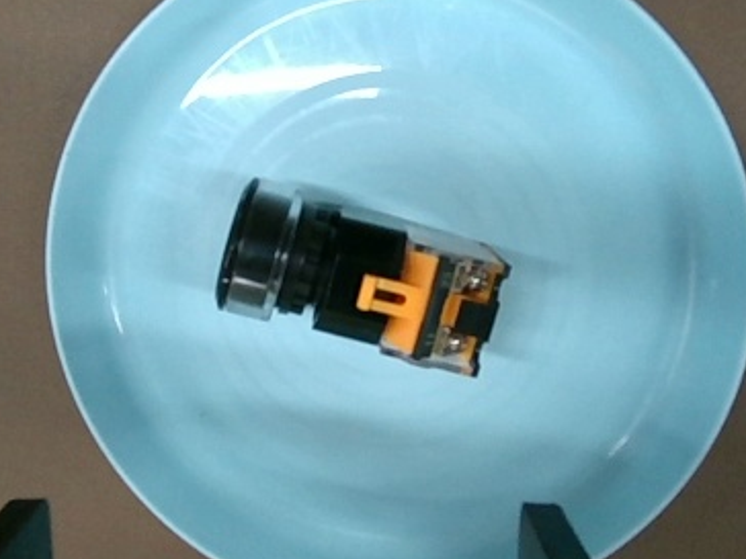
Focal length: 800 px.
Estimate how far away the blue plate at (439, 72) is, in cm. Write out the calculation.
True size ~ 18.5 cm
Opposite edges: (82, 412), (721, 114)
Apparent size = sqrt((721 - 82)**2 + (412 - 114)**2) = 705 px
Depth = focal length * true size / apparent size = 800 * 18.5 / 705 = 21.0 cm
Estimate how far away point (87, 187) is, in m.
0.221
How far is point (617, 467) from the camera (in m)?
0.212
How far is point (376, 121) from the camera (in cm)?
21.7
